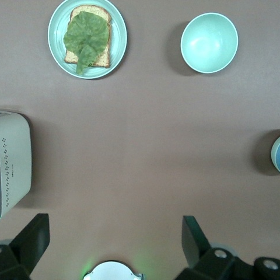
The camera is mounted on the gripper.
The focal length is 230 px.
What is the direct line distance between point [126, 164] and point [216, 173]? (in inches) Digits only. 10.3
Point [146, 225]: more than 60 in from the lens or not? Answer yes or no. no
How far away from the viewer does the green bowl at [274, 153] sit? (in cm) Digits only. 60.9
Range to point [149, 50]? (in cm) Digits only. 59.3
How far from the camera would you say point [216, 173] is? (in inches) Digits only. 26.1
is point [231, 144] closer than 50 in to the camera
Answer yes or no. yes
